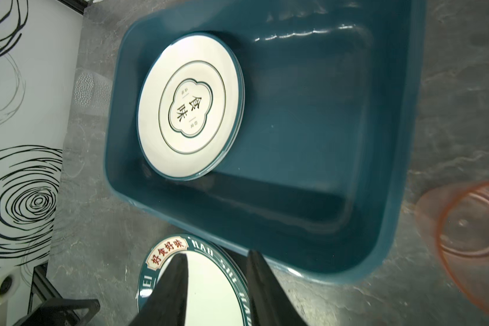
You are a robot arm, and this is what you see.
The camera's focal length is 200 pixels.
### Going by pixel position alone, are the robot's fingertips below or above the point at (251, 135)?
In the 2D image, the robot's fingertips are below the point at (251, 135).

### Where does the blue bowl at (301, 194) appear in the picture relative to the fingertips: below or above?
The blue bowl at (301, 194) appears above the fingertips in the picture.

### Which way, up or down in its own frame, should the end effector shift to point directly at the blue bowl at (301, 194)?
Go down.

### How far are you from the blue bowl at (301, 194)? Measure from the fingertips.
16.1 centimeters away.

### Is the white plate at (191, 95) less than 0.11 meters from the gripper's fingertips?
No.

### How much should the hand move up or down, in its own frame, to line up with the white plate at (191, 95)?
It's 2.3 centimeters up.

